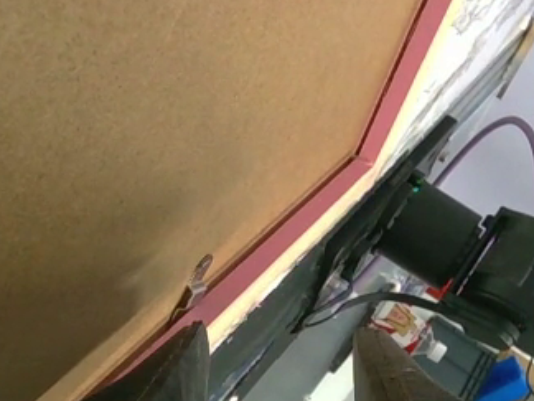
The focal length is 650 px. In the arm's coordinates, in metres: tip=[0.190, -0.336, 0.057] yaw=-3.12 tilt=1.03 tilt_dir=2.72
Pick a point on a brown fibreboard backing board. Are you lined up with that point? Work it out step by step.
Brown fibreboard backing board: at (68, 73)
Going straight down, the gripper lands at: (173, 270)
Error right in the picture ≈ 0.003 m
Error up in the picture ≈ 0.079 m
Picture right, in the arm's axes = (cos(yaw), sin(yaw)) = (cos(-3.12), sin(-3.12)) = (-1.000, -0.022)
Picture up, in the arm's axes = (-sin(yaw), cos(yaw)) = (0.022, -1.000)
Move = error right * picture right + error up * picture up = 0.003 * (-1.000, -0.022) + 0.079 * (0.022, -1.000) = (-0.001, -0.079) m
Target = tip + move = (0.190, -0.336) + (-0.001, -0.079) = (0.189, -0.415) m
Length of the move = sqrt((-0.001)^2 + (-0.079)^2) = 0.079 m
Lined up (within 0.02 m)? 0.079 >= 0.02, so no
